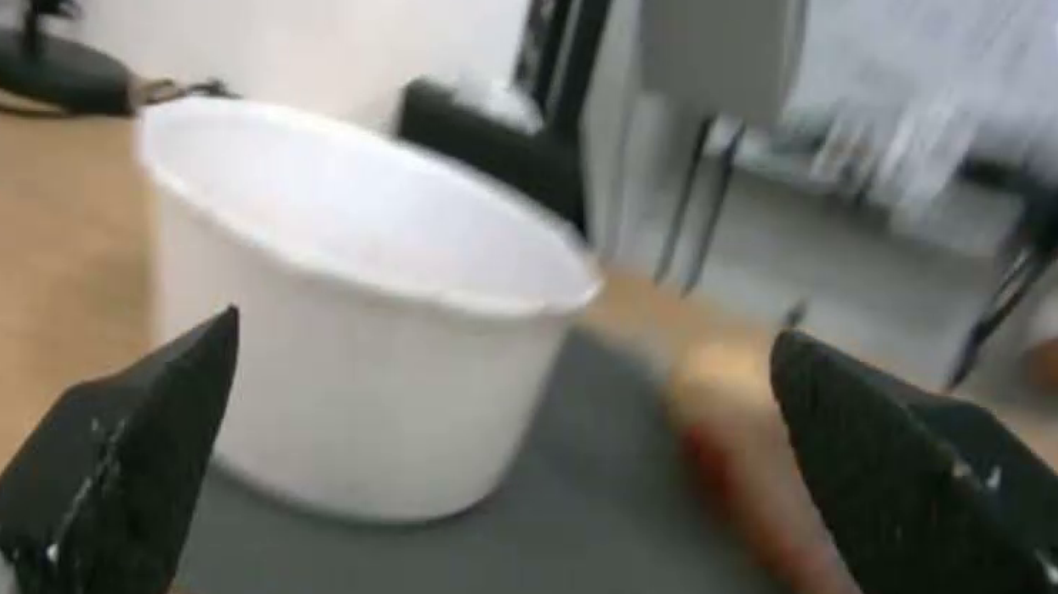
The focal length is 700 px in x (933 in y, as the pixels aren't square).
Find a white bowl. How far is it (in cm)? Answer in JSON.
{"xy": [408, 295], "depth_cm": 25.2}
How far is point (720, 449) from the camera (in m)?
0.421
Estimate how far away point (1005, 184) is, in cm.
277.6
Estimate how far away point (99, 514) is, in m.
0.084
